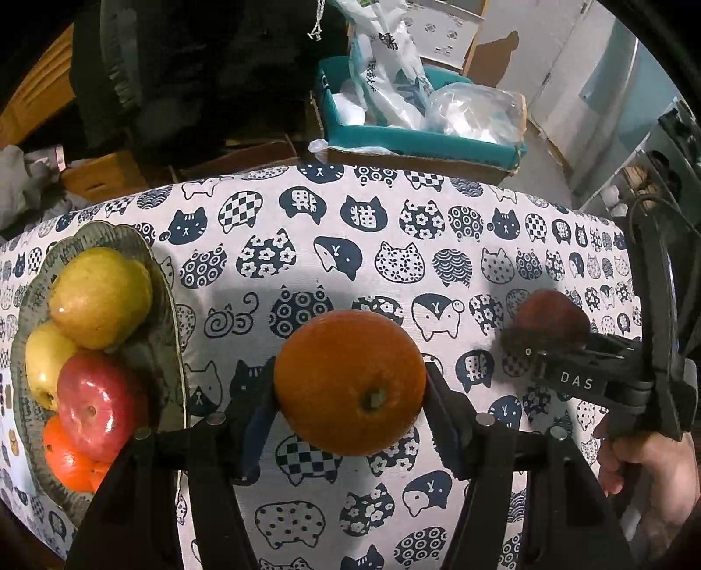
Of the spot at x=371, y=457 and the teal cardboard box at pixel x=416, y=147, the one in front from the camera's view is the spot at x=371, y=457.
The z-distance from the camera to the spot at x=377, y=268 is 19.9 cm.
Seen from the camera, the cat-print tablecloth at pixel x=394, y=246 lies at a depth of 21.1 cm.
The Euclidean distance from the teal cardboard box at pixel x=416, y=147 to the cat-print tablecloth at pixel x=394, y=246 measures 22.1 cm.
Relative to the spot at x=341, y=385, the spot at x=132, y=418 is further back by 2.2 cm.
